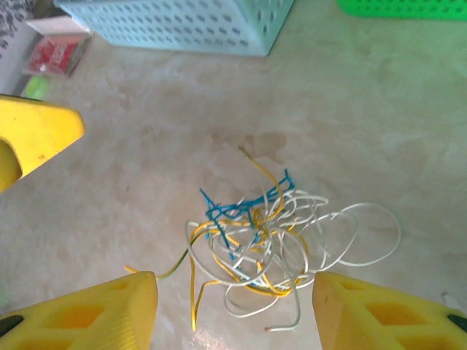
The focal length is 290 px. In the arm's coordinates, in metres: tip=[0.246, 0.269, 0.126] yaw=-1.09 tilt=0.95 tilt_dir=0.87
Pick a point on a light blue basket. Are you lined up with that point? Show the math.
Light blue basket: at (238, 27)
Going straight down, the gripper lands at: (317, 292)
Offset right in the image ~ -0.027 m
Offset up in the image ~ 0.205 m
Image right, in the arm's axes = (cos(yaw), sin(yaw)) = (cos(-1.09), sin(-1.09)) = (0.462, -0.887)
Image up, in the arm's axes = (-sin(yaw), cos(yaw)) = (0.887, 0.462)
Move = offset right * image right + offset up * image up = -0.027 * (0.462, -0.887) + 0.205 * (0.887, 0.462) = (0.169, 0.119) m
Target = tip + move = (0.246, 0.269) + (0.169, 0.119) = (0.415, 0.388) m
Distance to move = sqrt(0.169**2 + 0.119**2) = 0.207 m
Lined up (within 0.02 m)? 0.207 >= 0.02, so no
